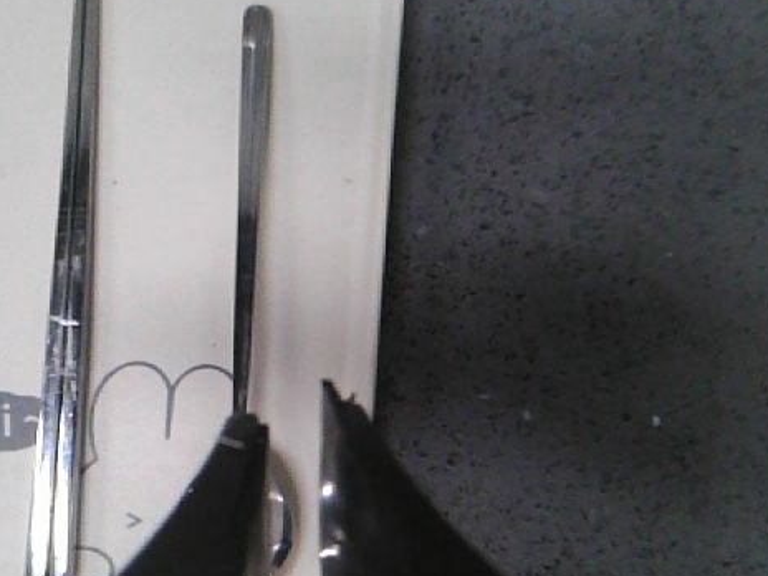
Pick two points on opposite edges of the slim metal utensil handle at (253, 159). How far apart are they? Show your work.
Physical size ~ 12.8 cm
Endpoints: (246, 410), (258, 6)
Size in the image = sqrt((258 - 246)**2 + (410 - 6)**2) = 404 px
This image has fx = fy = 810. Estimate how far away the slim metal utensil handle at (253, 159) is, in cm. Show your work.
Depth = focal length * physical size / size in the image = 810 * 12.8 / 404 = 25.7 cm
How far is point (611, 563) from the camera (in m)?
0.25
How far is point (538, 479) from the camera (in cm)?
25.2
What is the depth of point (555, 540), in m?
0.25
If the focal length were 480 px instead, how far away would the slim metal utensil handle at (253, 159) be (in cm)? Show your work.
Depth = focal length * physical size / size in the image = 480 * 12.8 / 404 = 15.2 cm
